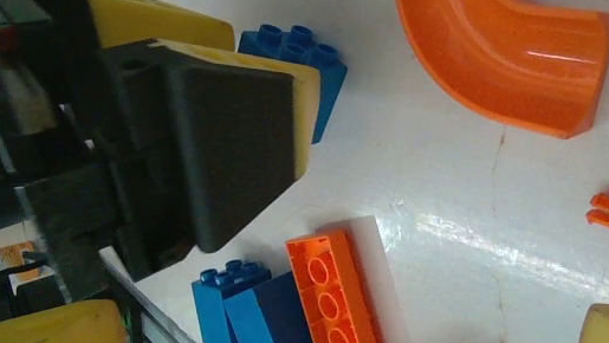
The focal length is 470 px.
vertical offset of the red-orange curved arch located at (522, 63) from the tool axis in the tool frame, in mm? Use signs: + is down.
-38

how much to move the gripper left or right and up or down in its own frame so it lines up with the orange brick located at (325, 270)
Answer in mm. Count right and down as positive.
-11, 67

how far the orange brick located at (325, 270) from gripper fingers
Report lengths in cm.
11.7

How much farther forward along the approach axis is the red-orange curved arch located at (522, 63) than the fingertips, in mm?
60

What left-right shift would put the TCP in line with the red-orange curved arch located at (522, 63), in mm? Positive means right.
48

